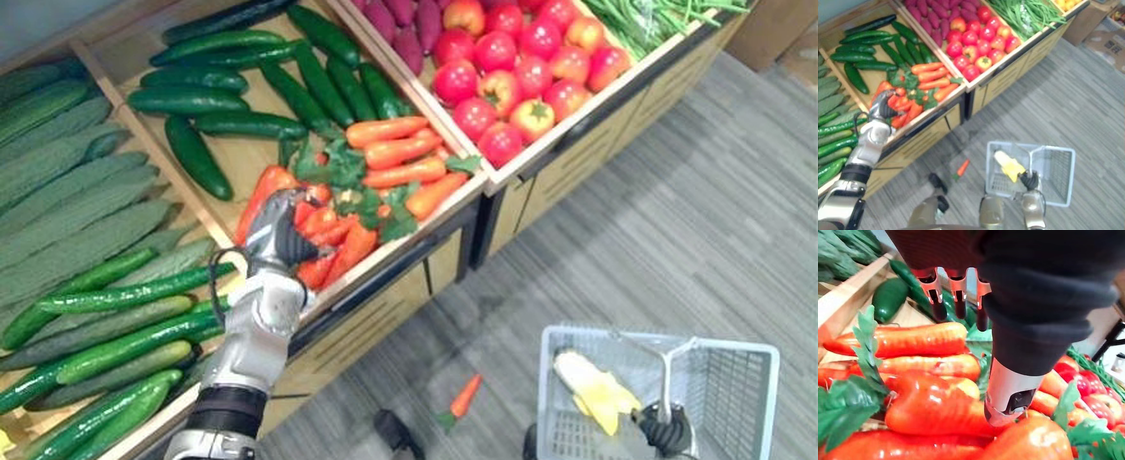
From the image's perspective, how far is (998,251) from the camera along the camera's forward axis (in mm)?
48

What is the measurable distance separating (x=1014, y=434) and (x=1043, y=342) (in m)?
0.06

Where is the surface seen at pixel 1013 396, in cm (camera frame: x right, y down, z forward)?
(1.9, 2.4, 7.3)

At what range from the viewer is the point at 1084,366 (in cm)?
54.6

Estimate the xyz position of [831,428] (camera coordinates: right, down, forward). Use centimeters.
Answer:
(-7.8, 4.3, 7.8)

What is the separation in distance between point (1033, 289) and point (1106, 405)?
0.38 metres

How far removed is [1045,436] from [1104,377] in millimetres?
613

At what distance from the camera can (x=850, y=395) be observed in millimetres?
92

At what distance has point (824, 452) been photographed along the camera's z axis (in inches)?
2.81

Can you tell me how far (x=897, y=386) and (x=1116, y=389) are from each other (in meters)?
0.70

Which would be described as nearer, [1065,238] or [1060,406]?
[1065,238]

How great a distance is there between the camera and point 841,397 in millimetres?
90

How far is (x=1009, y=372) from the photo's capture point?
0.07 meters

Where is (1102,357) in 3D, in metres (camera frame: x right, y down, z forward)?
(0.699, 0.044, 0.797)

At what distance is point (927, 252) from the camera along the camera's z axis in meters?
0.07

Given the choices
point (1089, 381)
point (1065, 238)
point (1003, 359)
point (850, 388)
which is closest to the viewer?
point (1065, 238)

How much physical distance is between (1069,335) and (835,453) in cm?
12.4

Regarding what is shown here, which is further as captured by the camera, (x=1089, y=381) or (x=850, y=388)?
(x=1089, y=381)

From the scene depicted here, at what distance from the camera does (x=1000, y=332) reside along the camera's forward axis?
0.200ft

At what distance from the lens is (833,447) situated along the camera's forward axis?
0.07 metres

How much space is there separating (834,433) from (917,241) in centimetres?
10.7

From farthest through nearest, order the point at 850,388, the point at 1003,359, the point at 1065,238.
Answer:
the point at 850,388 → the point at 1003,359 → the point at 1065,238

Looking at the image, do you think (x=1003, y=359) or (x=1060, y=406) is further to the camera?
(x=1060, y=406)
